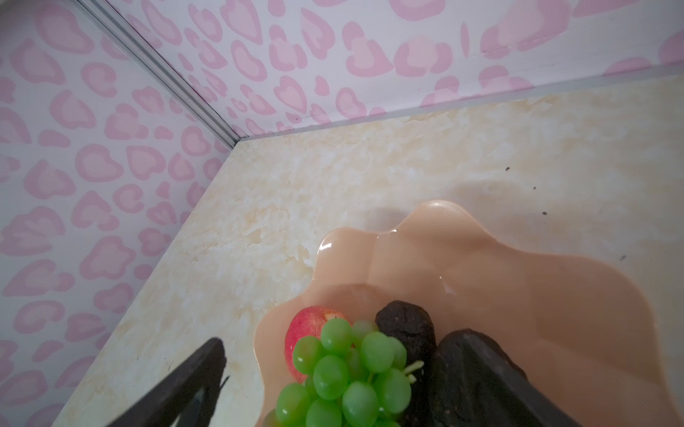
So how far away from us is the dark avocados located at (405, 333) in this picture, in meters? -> 0.162 m
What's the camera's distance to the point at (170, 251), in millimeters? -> 506 mm
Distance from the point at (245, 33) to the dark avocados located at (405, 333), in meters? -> 0.465 m
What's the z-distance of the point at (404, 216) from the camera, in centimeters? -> 27.0 cm
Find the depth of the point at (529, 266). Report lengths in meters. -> 0.150 m
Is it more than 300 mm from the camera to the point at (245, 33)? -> Yes
